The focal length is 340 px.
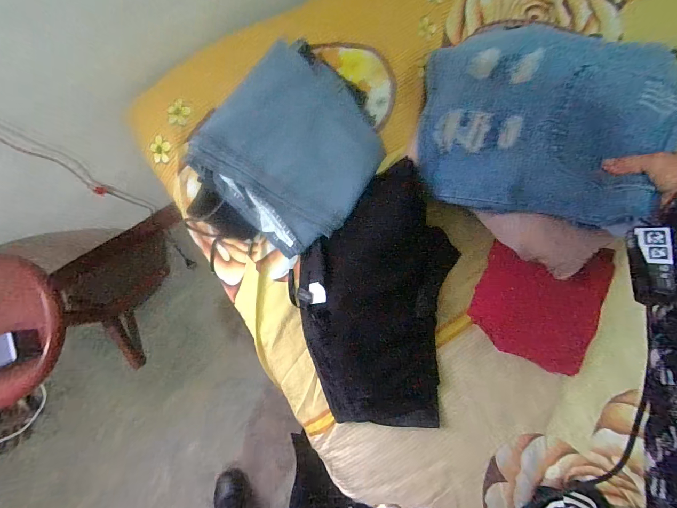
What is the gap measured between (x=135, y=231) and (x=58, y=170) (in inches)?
16.69

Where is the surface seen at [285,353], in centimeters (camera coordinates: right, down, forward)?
(-8.4, 15.7, 54.4)

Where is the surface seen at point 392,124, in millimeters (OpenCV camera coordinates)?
(89, -215, 563)

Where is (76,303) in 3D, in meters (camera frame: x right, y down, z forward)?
(-0.784, 0.148, 1.011)

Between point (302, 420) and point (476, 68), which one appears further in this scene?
point (302, 420)

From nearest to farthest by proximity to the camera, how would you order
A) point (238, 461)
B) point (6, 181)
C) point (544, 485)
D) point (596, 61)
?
point (596, 61) → point (544, 485) → point (6, 181) → point (238, 461)

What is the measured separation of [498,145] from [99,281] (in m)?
1.13

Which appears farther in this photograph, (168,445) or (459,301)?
(168,445)

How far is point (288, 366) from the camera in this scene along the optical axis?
54.4cm

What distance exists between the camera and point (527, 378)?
527mm

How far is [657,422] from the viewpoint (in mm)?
259

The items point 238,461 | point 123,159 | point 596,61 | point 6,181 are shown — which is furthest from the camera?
point 238,461

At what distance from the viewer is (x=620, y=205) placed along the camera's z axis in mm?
388

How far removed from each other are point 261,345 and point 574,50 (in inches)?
23.42

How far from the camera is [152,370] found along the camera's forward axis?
110.7cm

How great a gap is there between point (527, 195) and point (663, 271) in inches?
6.55

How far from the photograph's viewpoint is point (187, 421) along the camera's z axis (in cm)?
111.0

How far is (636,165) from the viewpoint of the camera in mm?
381

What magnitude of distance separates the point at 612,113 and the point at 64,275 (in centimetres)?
126.8

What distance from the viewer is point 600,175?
0.40 metres

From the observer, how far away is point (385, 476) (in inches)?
20.86

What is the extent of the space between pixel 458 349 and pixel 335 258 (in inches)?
9.27

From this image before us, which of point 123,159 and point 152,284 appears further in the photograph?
point 152,284
